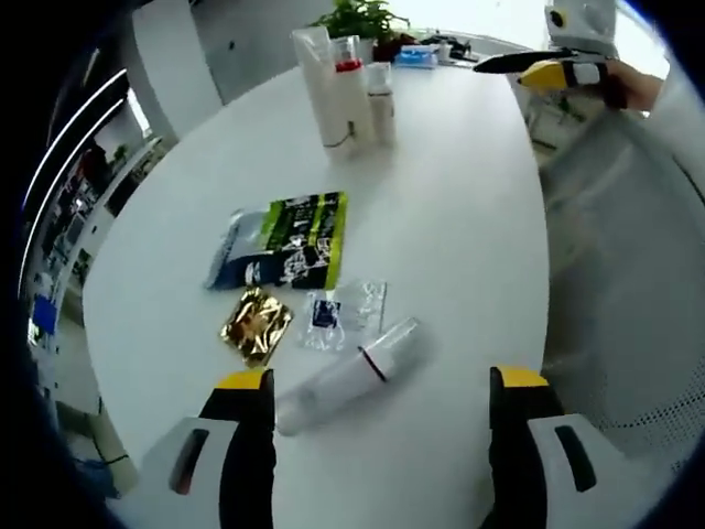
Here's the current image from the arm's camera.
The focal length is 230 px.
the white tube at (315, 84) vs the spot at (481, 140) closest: the white tube at (315, 84)
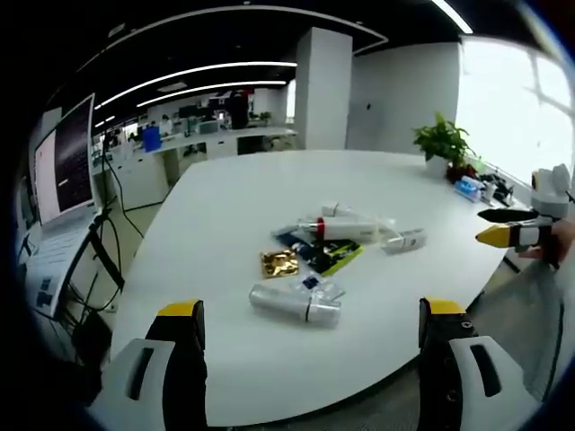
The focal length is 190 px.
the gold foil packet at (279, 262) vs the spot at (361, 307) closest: the spot at (361, 307)
